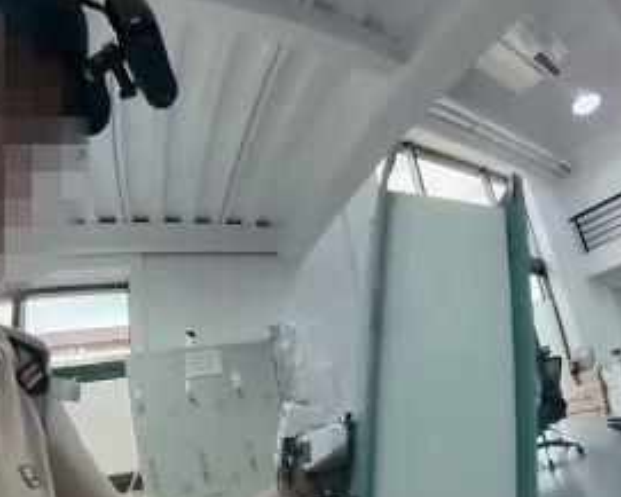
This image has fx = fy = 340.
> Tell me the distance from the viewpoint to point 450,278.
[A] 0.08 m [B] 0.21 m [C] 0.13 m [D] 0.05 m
A
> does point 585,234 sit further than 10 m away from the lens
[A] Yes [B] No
B
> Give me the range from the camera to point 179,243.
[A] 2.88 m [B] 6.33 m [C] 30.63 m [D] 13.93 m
A
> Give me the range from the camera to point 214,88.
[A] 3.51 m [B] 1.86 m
B
